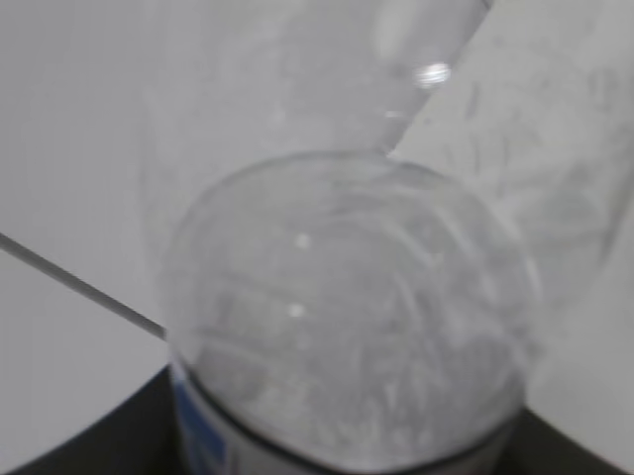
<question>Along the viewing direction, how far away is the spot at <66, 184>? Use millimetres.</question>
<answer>369 millimetres.</answer>
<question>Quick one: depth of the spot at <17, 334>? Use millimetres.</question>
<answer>358 millimetres.</answer>
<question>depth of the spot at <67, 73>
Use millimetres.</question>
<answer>365 millimetres.</answer>
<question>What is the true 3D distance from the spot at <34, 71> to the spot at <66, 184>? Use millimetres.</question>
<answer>84 millimetres.</answer>
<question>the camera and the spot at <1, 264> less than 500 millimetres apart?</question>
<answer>Yes.</answer>
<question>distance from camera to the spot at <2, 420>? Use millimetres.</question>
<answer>352 millimetres.</answer>
